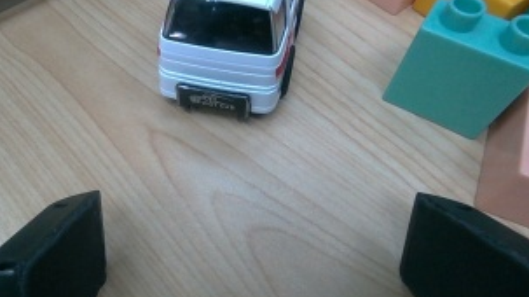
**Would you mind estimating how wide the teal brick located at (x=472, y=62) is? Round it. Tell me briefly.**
Just about 3 cm.

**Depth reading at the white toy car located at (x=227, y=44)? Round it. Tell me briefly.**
Approximately 10 cm.

